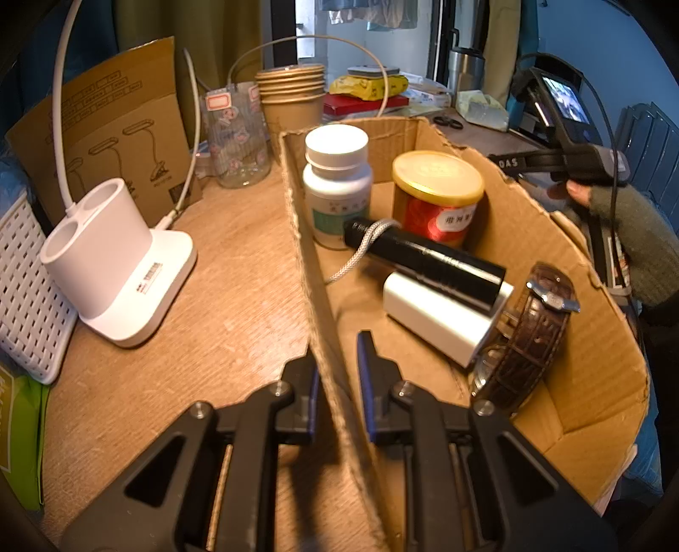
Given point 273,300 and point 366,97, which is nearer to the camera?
point 273,300

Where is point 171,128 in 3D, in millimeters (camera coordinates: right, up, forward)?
(-147, 130, 171)

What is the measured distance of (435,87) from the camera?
1.397 feet

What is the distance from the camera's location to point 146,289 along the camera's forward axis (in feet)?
0.478

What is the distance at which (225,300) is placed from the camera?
156mm

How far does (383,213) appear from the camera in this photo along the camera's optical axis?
0.667 feet

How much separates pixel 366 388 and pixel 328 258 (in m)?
0.104

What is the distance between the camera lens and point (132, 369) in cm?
11.9

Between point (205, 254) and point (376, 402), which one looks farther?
point (205, 254)

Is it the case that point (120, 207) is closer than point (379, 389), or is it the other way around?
point (379, 389)

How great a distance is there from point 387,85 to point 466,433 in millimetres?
320

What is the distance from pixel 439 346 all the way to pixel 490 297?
0.125ft

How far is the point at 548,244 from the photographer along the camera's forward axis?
0.104 metres

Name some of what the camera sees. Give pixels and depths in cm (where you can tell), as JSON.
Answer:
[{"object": "white block", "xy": [441, 323], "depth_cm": 10.9}, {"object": "white pill bottle", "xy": [338, 187], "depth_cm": 13.5}, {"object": "black flashlight", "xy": [429, 263], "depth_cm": 11.3}, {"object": "gold lid", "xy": [437, 195], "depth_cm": 12.1}, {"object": "cardboard box", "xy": [297, 221]}, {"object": "brown leather watch", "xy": [531, 336], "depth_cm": 7.5}]

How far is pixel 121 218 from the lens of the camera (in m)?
0.136

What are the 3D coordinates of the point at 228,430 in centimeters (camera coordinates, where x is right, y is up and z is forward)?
(-3.2, -4.7, 6.3)

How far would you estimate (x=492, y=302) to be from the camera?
9.5 cm
